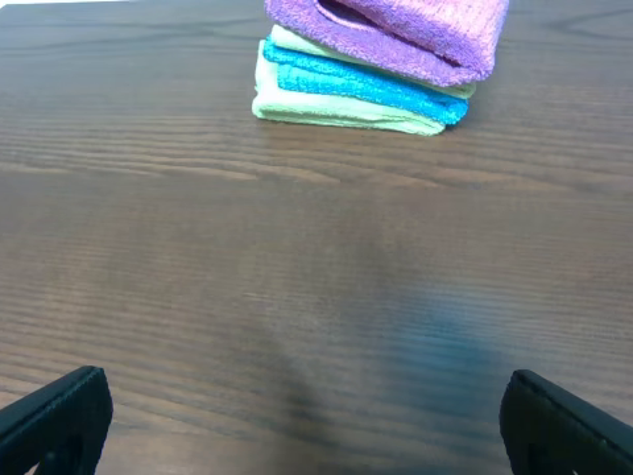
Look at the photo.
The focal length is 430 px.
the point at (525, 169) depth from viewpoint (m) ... 0.312
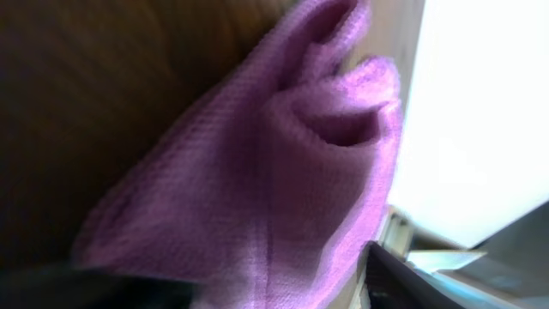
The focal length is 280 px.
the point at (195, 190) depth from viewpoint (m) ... 0.071
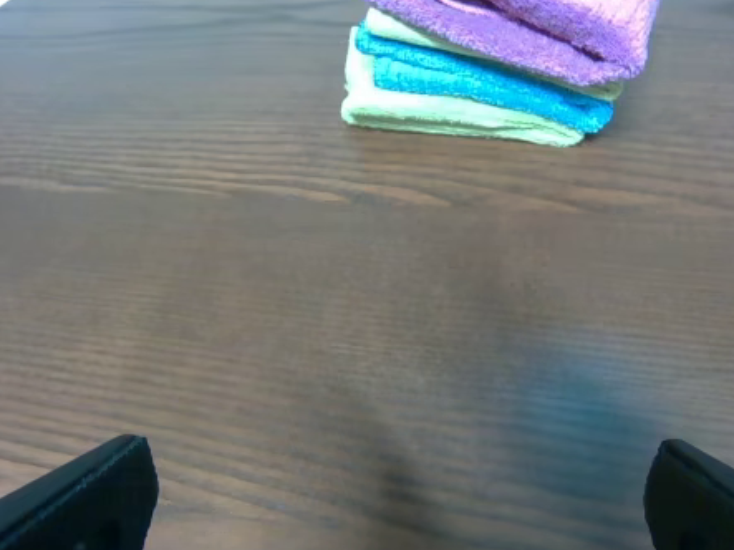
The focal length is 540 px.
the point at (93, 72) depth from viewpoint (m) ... 0.480
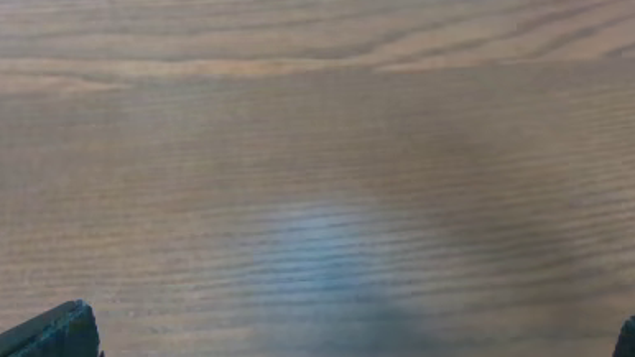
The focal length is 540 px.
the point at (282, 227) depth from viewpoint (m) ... 0.250
